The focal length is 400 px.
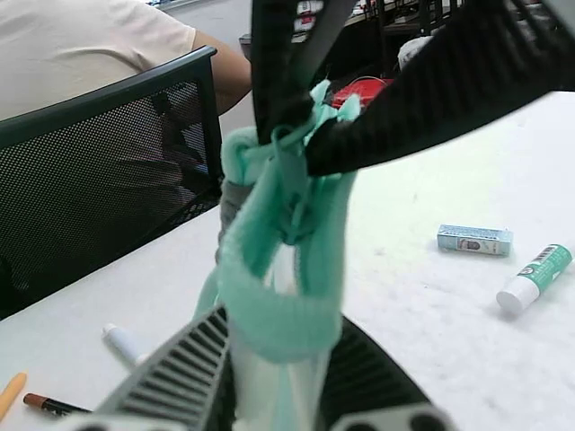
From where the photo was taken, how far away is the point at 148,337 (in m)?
0.354

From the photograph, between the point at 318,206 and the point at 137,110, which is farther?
the point at 137,110

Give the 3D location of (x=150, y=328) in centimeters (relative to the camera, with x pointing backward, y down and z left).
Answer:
(-36.2, 9.8, 12.2)

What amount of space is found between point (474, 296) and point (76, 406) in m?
0.317

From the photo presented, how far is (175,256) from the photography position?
44.2 centimetres

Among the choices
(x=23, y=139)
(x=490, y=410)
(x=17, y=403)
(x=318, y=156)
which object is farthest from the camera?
(x=23, y=139)

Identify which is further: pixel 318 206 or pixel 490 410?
pixel 490 410

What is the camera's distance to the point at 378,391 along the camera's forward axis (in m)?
0.088

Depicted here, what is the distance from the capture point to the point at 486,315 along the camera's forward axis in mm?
286

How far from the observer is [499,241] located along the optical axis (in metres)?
0.328

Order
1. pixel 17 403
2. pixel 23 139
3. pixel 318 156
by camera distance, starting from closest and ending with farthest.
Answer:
1. pixel 318 156
2. pixel 17 403
3. pixel 23 139

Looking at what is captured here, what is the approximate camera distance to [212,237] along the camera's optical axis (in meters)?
0.450

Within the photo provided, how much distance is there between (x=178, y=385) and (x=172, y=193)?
0.647 m

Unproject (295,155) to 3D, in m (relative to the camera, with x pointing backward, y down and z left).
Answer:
(-0.094, -0.014, -0.002)

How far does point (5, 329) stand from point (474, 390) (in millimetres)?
452

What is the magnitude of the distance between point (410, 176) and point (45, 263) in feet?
1.795

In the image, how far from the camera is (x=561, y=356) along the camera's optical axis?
250 mm

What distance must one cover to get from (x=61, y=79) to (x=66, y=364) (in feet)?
1.447

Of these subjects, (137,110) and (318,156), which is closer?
(318,156)

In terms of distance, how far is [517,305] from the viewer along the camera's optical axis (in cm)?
27.9

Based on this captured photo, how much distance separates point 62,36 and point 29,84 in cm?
9.5

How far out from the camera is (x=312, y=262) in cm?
9.5

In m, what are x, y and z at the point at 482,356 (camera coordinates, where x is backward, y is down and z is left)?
(-0.261, 0.089, -0.124)
